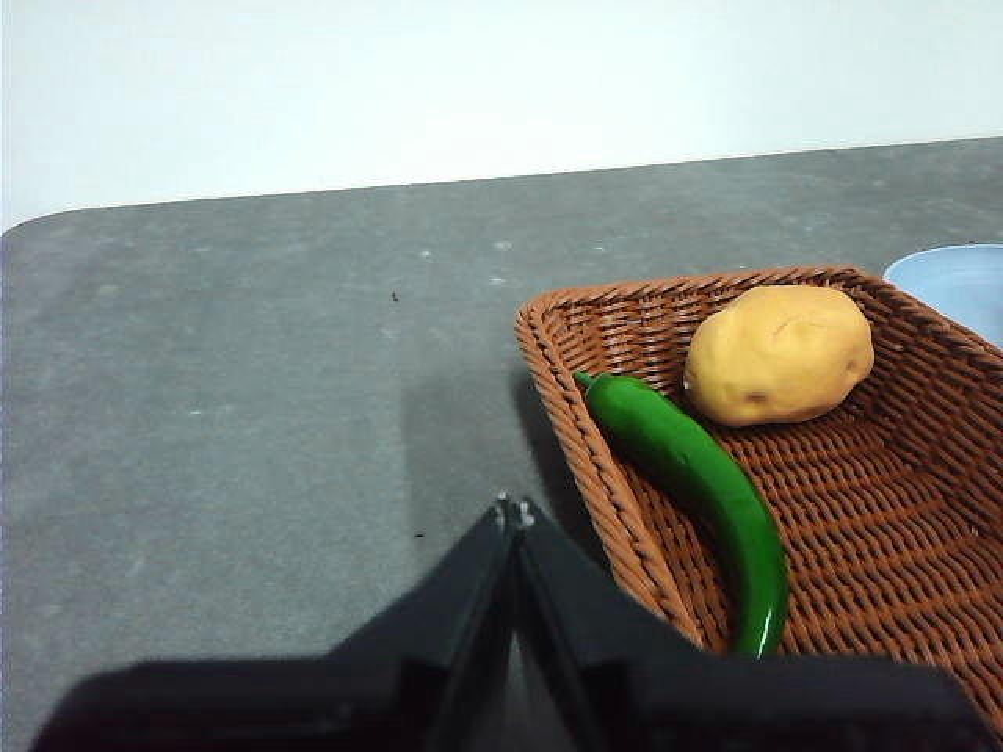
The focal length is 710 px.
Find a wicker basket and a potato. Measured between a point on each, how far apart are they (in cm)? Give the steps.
Wicker basket: at (883, 489), depth ≈ 30.4 cm
Potato: at (781, 356), depth ≈ 30.7 cm
Difference across the image ≈ 7.1 cm
Depth difference = 30.7 − 30.4 = 0.3 cm
Total distance = √(difference across the image² + depth difference²) = √(7.1² + 0.3²) = 7.1 cm
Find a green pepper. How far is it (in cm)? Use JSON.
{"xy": [643, 423], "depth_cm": 30.2}
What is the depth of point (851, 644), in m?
0.237
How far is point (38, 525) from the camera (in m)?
0.312
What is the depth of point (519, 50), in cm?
69.5
